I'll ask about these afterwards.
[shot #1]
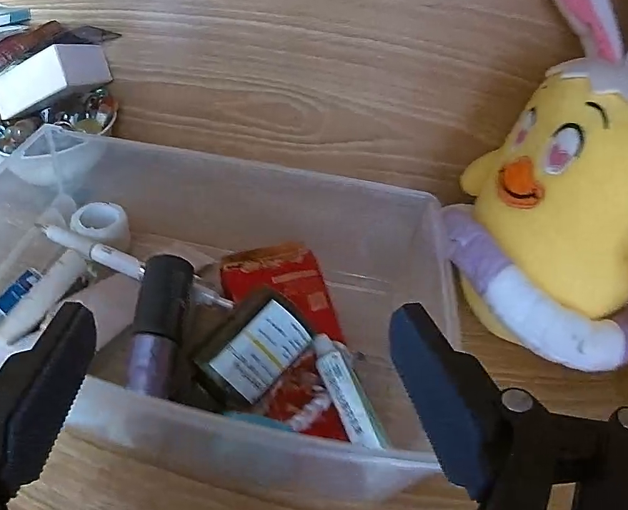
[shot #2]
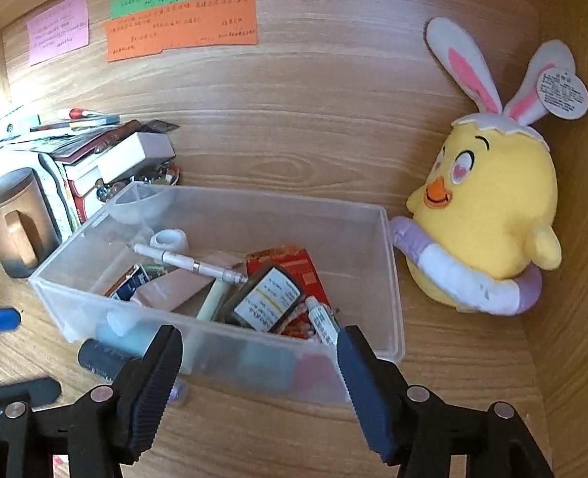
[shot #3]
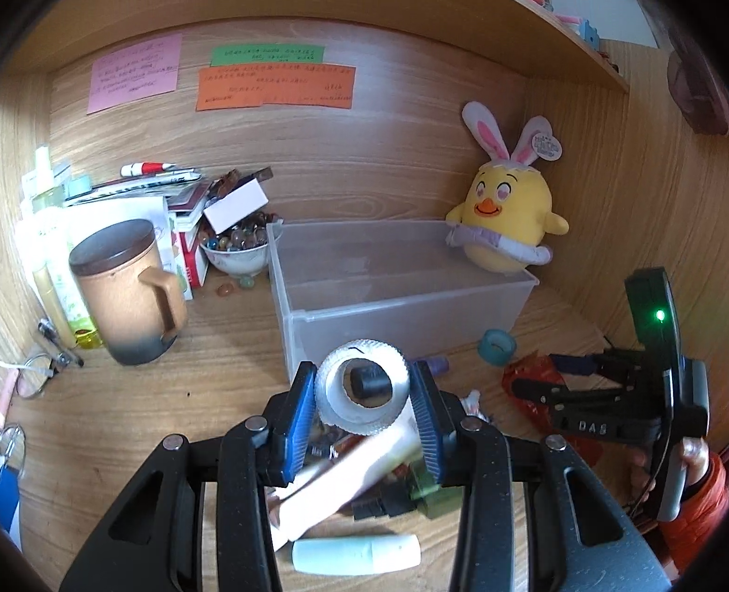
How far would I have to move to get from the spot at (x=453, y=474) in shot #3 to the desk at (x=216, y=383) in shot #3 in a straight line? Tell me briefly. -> About 0.209 metres.
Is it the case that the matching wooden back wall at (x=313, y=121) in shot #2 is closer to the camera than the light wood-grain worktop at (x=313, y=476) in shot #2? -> No
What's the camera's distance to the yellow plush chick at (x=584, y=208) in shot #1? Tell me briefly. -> Around 0.191 metres.
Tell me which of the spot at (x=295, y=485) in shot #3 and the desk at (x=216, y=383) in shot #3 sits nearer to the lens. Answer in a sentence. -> The nearer one is the spot at (x=295, y=485) in shot #3.
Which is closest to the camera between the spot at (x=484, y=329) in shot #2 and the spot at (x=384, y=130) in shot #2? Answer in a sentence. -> The spot at (x=484, y=329) in shot #2 is nearer.
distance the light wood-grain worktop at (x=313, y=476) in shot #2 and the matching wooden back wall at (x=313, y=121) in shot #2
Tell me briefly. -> Around 0.331 metres, point to point.
